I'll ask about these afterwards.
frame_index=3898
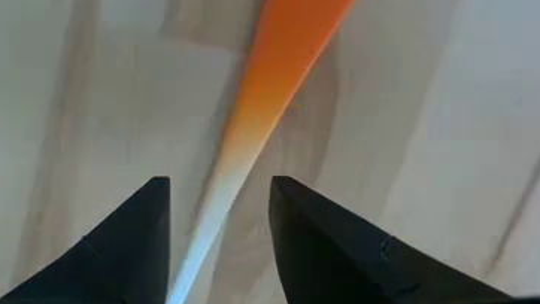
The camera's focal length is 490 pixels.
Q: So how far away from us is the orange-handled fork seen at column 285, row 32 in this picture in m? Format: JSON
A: {"answer_m": 0.121}
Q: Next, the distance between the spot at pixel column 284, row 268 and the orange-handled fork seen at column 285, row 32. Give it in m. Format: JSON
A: {"answer_m": 0.057}
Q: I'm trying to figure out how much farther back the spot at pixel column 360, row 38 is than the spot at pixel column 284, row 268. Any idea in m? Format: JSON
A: {"answer_m": 0.024}
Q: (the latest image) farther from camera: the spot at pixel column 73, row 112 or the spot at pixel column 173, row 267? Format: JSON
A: {"answer": "spot at pixel column 173, row 267"}
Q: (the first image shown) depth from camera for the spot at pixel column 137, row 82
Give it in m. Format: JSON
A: {"answer_m": 0.121}
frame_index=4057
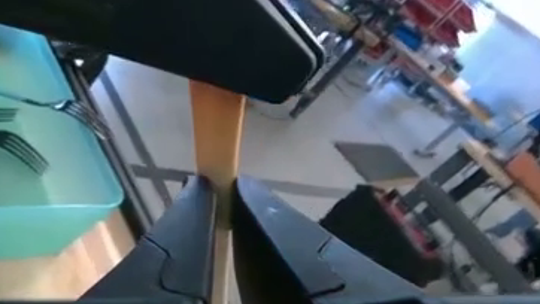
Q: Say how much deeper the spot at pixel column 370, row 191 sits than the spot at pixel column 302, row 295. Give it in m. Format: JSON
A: {"answer_m": 2.429}
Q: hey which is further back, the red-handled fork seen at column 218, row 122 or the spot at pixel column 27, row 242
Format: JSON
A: {"answer": "spot at pixel column 27, row 242"}
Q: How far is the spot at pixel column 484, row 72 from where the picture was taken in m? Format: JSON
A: {"answer_m": 5.439}
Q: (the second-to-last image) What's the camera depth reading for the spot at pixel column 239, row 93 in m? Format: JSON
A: {"answer_m": 0.126}
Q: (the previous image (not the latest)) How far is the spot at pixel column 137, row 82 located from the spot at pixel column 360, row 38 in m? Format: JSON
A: {"answer_m": 0.057}
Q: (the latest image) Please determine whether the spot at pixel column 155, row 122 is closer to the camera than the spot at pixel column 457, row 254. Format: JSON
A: {"answer": true}
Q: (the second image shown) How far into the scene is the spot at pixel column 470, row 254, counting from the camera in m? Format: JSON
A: {"answer_m": 2.525}
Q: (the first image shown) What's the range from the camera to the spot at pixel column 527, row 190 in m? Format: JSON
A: {"answer_m": 0.150}
